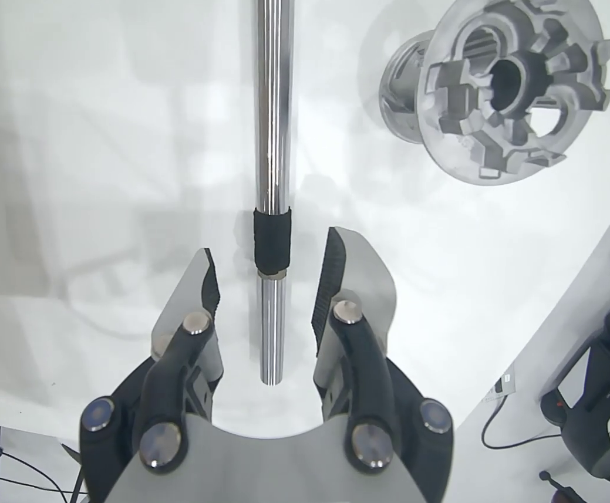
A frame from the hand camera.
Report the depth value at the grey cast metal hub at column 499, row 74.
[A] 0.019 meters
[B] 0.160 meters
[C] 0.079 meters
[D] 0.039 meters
C
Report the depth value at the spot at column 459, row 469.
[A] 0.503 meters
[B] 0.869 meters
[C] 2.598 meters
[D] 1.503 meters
D
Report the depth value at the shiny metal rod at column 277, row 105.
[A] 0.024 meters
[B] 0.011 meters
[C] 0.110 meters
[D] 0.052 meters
C
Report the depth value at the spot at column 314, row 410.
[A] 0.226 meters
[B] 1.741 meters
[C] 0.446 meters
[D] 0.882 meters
A
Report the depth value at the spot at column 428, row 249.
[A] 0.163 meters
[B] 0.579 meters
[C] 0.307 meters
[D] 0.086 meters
A
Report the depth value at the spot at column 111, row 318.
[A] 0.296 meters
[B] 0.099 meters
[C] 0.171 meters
C
